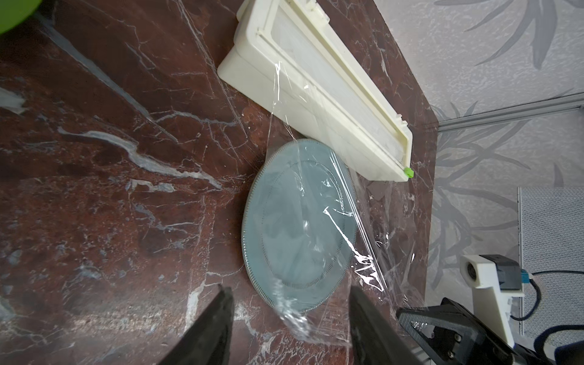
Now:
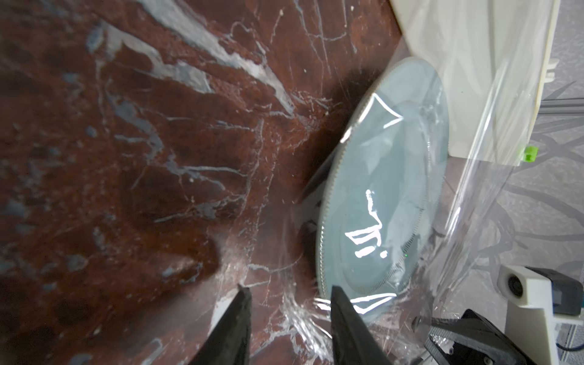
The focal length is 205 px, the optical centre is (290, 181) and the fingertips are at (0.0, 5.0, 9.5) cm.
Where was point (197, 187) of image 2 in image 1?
[172, 234]
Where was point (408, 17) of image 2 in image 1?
[288, 119]
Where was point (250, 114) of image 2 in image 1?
[196, 194]
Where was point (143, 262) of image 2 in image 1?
[149, 272]
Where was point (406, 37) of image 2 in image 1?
[291, 127]
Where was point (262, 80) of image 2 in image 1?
[200, 178]
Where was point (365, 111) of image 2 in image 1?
[262, 174]
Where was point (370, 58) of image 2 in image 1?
[268, 145]
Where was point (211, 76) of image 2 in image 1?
[174, 184]
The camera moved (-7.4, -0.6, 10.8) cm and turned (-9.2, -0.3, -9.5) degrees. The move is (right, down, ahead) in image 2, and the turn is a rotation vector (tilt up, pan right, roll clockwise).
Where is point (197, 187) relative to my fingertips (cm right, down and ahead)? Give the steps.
Match in image 1: (172, 234)
Lens distortion: small, but non-square pixels can throw off triangulation
Estimated depth ~ 9.0 cm
Right of the camera = (x - centre x) * depth / focal length = (197 - 290) * 9.0 / 205 = -4.1 cm
Down from the camera = (y - centre y) * depth / focal length = (187 - 181) * 9.0 / 205 = 0.3 cm
Offset = (right, down, depth) - fingertips = (-4.1, 0.3, 9.0) - (0.0, 5.0, 9.5) = (-4.1, -4.7, -0.5) cm
Would closing now pinch that exact spot? no
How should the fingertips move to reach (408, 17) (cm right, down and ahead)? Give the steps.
Match in image 1: (288, 119)
Lens distortion: small
Corrected for the turn = (288, 119) rotated by (9.2, 0.3, 9.5) degrees = (303, 82)
Disparity in x = 303 - 408 = -105 px
Pixels from centre = 303 - 290 = 13 px
Depth = (focal length * move right - pixels from centre * move ahead) / disparity = (205 * (-7.4) - 13 * 10.8) / (-105) = (-1517 - 140.4) / (-105) = -1657.4 / (-105) = 15.8 cm
Right of the camera ~ 9.1 cm
Down from the camera ~ -11.9 cm
Offset = (right, down, depth) - fingertips = (9.1, -11.9, 15.8) - (0.0, 5.0, 9.5) = (9.1, -16.9, 6.3) cm
Would closing now pinch that exact spot? no
